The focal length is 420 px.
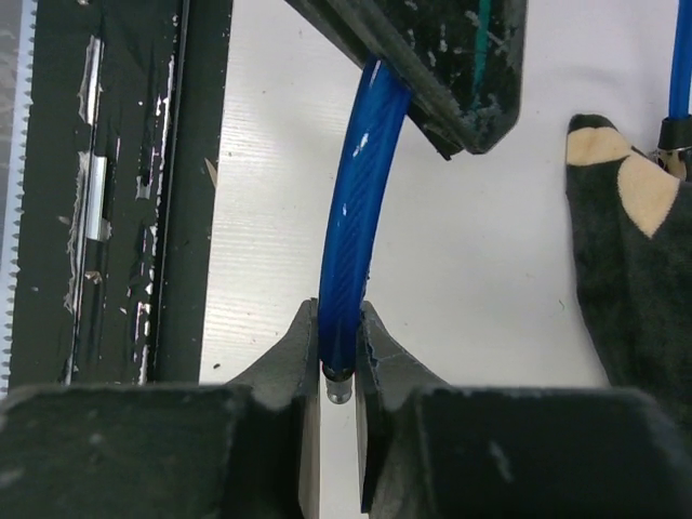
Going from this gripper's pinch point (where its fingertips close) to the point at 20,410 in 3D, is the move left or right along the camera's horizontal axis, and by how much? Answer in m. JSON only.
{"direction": "left", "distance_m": 0.024}

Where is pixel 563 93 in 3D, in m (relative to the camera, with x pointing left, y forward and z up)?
(-0.188, 0.360, 0.144)

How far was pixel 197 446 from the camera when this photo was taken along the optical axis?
0.105 ft

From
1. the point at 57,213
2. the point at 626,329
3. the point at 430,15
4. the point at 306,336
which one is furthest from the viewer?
the point at 57,213

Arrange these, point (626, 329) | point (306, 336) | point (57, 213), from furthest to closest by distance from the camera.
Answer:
point (57, 213) → point (626, 329) → point (306, 336)

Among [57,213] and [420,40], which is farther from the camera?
[57,213]

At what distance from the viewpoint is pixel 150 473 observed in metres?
0.03

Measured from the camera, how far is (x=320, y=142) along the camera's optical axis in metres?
0.36

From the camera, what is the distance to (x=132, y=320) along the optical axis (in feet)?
1.17

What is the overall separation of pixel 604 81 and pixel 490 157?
12.0 centimetres

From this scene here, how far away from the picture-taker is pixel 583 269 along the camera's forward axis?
341 millimetres

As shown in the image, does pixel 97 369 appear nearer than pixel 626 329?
No

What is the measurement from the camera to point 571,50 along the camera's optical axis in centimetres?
36.0

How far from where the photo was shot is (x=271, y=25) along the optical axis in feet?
1.17

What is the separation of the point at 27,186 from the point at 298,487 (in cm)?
39.5

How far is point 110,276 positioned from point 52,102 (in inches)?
5.99

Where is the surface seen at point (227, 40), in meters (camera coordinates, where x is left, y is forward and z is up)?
(0.101, 0.357, 0.188)

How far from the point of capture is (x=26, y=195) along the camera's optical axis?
1.145 ft

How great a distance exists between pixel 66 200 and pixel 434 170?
12.22 inches

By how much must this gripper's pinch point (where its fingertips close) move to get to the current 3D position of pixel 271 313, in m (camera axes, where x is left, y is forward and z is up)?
(0.061, 0.211, -0.028)

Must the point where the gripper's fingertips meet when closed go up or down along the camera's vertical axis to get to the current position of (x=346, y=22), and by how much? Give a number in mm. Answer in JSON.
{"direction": "up", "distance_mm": 63}

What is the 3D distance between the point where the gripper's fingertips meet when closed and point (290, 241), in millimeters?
217

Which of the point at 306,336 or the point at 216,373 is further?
the point at 216,373

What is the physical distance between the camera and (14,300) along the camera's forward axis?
0.35 m

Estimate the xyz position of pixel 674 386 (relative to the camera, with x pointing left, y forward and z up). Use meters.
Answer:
(-0.223, 0.284, -0.085)

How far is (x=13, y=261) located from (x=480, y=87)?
0.41 m

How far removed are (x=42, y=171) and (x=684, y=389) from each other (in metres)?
0.51
